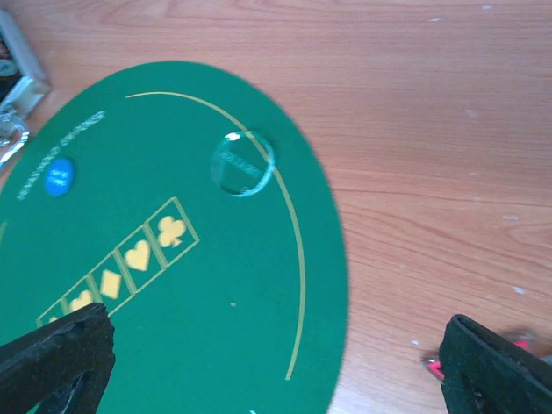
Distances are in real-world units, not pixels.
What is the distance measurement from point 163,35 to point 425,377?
419mm

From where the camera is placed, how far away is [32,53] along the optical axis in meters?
0.481

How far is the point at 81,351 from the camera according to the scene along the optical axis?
3.20 inches

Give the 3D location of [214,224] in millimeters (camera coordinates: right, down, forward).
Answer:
(-57, 16, 318)

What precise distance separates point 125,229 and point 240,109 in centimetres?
17.4

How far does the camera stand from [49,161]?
0.425 meters

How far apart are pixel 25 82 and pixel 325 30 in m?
0.379

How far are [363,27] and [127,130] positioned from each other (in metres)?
0.267

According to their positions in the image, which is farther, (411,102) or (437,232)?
(411,102)

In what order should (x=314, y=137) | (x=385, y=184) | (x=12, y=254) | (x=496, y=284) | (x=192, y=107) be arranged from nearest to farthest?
(x=496, y=284), (x=385, y=184), (x=314, y=137), (x=192, y=107), (x=12, y=254)

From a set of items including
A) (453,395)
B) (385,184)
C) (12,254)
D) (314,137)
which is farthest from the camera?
(12,254)

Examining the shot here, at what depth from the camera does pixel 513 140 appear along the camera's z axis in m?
0.239

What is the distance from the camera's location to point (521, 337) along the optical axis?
0.718 feet

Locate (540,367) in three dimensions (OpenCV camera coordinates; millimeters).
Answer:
(48, 29, 62)

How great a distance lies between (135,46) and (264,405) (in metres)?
0.406

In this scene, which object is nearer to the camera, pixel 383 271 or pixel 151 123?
pixel 383 271

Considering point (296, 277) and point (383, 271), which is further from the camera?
point (296, 277)

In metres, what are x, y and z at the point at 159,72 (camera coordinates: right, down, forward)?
(-0.130, -0.150, 0.379)

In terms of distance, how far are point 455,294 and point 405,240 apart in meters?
0.049

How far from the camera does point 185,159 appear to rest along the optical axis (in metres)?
0.344

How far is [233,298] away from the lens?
298 millimetres

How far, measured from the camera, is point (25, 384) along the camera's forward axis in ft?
0.214

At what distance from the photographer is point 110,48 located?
1.383 feet
